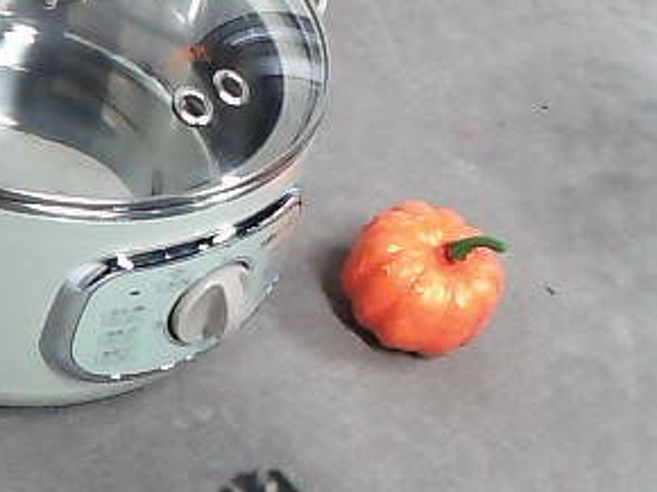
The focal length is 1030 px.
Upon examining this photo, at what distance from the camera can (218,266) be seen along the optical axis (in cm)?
38.5

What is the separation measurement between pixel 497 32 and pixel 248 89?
37.5 centimetres

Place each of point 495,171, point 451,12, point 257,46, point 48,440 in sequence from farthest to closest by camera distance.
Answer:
1. point 451,12
2. point 495,171
3. point 257,46
4. point 48,440

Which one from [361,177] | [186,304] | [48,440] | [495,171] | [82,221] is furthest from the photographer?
[495,171]

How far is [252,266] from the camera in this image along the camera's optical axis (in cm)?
40.8

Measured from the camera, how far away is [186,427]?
1.513 feet

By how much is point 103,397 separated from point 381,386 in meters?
0.149

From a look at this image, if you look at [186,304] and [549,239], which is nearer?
[186,304]

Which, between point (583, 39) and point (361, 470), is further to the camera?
point (583, 39)

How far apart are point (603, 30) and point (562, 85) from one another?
10.8 cm

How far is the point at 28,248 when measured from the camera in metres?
0.345

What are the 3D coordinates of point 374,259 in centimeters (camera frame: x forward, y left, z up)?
(51.8, -2.3, -0.7)

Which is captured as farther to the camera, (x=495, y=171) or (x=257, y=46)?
(x=495, y=171)

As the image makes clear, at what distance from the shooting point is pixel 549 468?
1.716 feet

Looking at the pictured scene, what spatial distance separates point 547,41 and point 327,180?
0.937ft

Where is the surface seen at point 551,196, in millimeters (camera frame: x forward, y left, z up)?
(682, -144, 32)

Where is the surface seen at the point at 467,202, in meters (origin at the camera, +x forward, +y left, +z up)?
(0.648, -0.086, 0.026)

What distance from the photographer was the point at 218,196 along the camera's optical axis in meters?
0.371

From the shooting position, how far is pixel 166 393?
469 mm

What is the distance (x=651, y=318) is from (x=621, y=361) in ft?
0.165

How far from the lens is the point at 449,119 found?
701 mm

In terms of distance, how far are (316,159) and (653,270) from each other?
0.742 ft

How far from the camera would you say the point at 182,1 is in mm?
493
